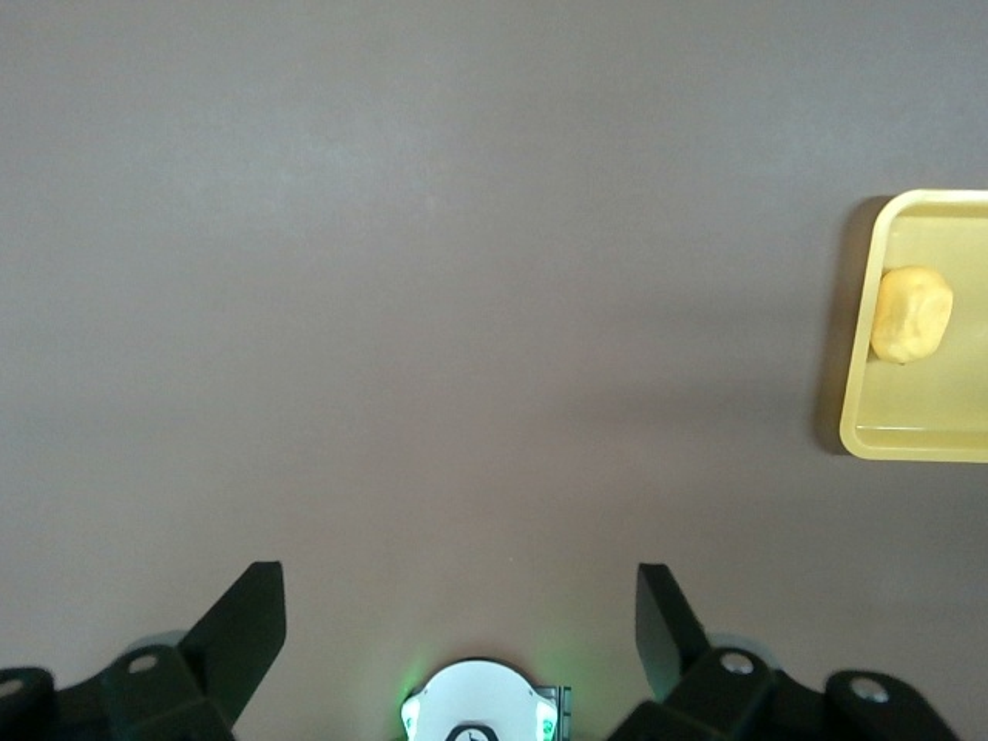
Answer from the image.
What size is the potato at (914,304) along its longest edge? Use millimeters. Approximately 89 mm.
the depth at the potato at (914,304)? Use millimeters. Close to 545 mm.
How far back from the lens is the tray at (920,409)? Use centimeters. Maybe 61.2 cm.
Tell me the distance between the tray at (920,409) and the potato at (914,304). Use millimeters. That's roughly 132 mm.
